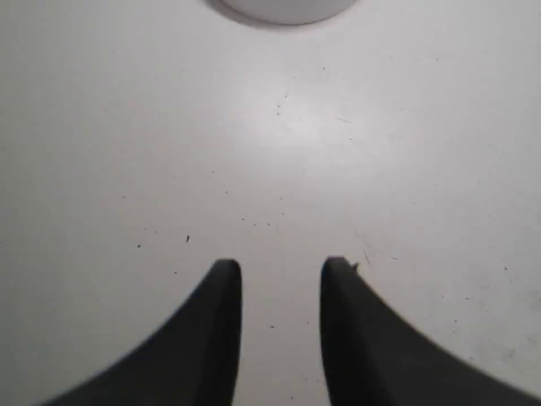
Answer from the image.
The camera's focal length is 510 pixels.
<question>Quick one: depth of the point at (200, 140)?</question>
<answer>~33 cm</answer>
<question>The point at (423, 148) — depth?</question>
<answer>~35 cm</answer>
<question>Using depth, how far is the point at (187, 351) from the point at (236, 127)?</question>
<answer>~27 cm</answer>
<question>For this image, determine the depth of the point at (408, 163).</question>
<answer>~34 cm</answer>
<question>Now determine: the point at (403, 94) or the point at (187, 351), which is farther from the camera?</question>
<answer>The point at (403, 94)</answer>
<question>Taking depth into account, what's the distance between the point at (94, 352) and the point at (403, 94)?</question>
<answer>~26 cm</answer>
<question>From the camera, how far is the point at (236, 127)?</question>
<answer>~33 cm</answer>
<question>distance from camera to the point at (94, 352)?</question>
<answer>~30 cm</answer>
